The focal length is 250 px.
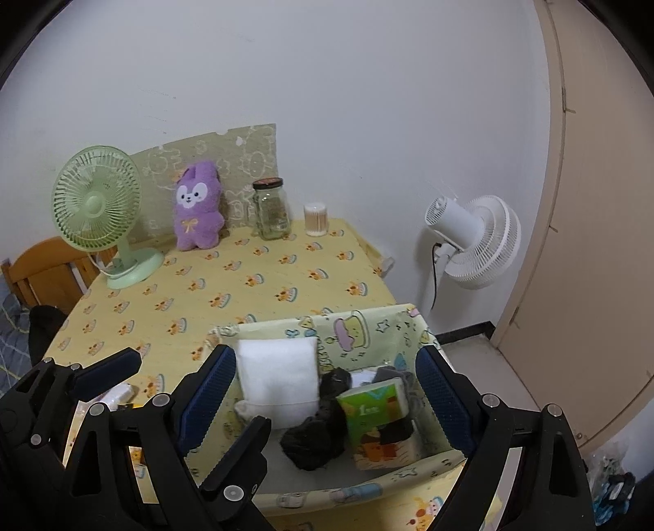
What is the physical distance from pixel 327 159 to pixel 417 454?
2.133ft

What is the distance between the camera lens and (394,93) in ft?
1.72

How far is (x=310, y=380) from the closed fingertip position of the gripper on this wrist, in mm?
90

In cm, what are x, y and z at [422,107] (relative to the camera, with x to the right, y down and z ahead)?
(27.4, -49.0, 55.1)

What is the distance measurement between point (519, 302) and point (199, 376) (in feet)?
4.27

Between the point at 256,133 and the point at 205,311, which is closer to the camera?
the point at 205,311

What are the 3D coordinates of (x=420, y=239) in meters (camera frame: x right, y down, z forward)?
(0.318, -0.136, 0.793)

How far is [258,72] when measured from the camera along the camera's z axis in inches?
17.58

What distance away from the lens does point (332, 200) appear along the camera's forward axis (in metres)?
0.68

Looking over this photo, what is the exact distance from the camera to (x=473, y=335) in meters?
1.19

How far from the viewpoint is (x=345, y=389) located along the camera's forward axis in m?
0.21

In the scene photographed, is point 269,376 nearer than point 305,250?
Yes

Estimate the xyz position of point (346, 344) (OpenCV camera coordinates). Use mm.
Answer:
(21, 62, 235)

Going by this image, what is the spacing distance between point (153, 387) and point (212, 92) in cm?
64.3

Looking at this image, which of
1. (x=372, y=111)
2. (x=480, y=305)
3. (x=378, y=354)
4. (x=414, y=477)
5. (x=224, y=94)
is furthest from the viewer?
(x=480, y=305)

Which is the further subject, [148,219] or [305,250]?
[148,219]

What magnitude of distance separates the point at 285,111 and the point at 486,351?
138.8 cm

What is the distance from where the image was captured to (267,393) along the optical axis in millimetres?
198

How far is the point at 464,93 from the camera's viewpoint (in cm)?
52.5

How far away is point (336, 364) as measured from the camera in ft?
0.81

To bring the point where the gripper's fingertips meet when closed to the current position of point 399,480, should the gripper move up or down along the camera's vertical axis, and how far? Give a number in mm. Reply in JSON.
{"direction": "down", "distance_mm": 74}

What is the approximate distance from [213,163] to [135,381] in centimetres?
53.4

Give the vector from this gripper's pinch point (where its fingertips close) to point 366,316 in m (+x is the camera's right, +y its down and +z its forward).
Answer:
(0.036, -0.004, 0.096)

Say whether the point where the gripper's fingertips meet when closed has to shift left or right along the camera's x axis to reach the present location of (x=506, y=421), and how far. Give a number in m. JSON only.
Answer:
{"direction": "right", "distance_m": 0.057}

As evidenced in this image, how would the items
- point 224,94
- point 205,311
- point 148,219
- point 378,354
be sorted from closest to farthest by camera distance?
point 378,354, point 205,311, point 224,94, point 148,219

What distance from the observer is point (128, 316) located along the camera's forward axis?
1.179 feet

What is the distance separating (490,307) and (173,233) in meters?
1.39
